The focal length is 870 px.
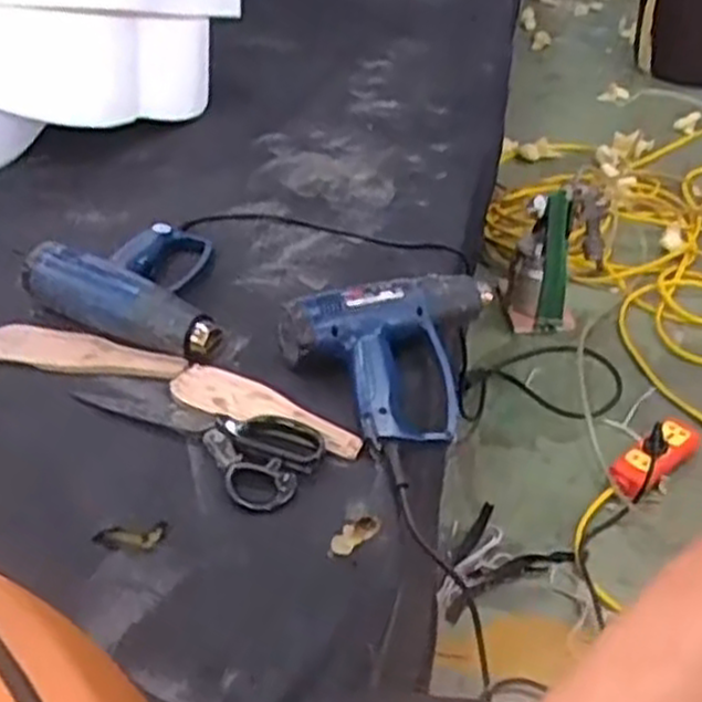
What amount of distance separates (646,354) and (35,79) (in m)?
1.097

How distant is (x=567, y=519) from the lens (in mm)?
1239

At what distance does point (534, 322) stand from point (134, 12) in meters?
0.857

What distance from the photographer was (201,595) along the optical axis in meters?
0.703

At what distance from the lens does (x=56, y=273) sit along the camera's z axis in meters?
0.990

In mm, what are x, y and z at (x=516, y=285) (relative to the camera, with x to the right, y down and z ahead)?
(297, -117, 1537)

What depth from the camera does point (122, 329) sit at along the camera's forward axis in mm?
959

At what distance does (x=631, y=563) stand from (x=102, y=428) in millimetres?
670

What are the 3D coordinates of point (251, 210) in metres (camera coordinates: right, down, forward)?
(-0.137, -0.194, 1.205)

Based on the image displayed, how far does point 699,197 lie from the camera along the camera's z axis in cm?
181.3

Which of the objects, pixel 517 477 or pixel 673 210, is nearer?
pixel 517 477

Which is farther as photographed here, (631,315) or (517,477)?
(631,315)

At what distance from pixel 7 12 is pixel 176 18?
273 mm

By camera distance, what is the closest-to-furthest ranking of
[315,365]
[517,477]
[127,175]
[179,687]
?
[179,687] → [315,365] → [517,477] → [127,175]

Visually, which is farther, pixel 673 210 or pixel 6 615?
pixel 673 210

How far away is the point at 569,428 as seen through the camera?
1327 mm

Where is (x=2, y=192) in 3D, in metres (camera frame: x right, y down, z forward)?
(-0.537, -0.244, 1.363)

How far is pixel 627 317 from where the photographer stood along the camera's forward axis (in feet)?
4.998

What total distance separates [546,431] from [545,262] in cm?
33.5

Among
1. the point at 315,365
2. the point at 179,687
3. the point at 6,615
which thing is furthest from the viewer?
the point at 315,365

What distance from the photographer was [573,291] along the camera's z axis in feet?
5.133

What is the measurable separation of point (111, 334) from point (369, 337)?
29.0 centimetres

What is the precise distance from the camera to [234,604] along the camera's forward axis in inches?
27.43
